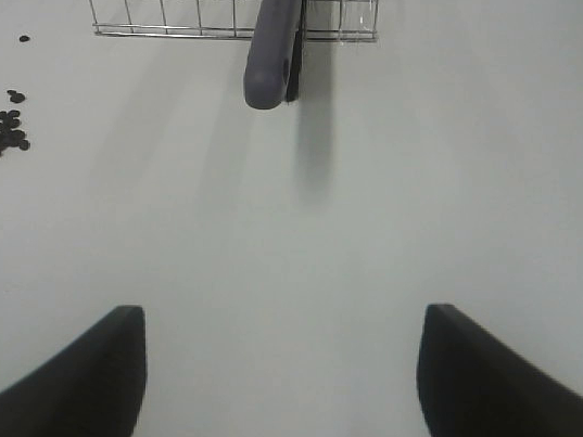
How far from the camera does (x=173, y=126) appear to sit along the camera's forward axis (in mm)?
490

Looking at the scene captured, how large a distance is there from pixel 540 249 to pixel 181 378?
27.4cm

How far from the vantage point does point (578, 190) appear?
44.8 centimetres

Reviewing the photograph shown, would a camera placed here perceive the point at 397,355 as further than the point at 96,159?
No

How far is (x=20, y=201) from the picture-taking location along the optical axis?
0.436 meters

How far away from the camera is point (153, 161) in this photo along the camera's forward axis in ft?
1.519

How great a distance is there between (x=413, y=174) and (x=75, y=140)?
295 millimetres

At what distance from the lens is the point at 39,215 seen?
42.7 centimetres

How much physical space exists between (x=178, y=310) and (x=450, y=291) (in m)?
0.191

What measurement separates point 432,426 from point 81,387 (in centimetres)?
6.4

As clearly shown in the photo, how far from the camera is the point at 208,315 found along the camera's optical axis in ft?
1.236

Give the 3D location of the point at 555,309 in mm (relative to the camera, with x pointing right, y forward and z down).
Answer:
(182, 384, 63)

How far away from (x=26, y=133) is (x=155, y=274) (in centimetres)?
19.9

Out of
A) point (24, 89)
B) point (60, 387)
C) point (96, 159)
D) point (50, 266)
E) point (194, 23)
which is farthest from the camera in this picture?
point (194, 23)

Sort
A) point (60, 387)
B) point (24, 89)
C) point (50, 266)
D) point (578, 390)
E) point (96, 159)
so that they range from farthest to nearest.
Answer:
point (24, 89) → point (96, 159) → point (50, 266) → point (578, 390) → point (60, 387)

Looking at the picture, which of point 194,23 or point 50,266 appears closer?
point 50,266

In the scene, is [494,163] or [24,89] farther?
[24,89]

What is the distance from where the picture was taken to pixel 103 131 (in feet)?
1.589

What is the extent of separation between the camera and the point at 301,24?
542 mm

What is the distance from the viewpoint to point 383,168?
1.509 ft

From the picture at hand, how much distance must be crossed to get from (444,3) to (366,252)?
35.7 cm

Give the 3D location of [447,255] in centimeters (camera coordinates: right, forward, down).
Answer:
(11.6, 40.9, 2.7)

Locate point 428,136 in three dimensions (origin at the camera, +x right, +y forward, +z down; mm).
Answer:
(122, 485, -74)
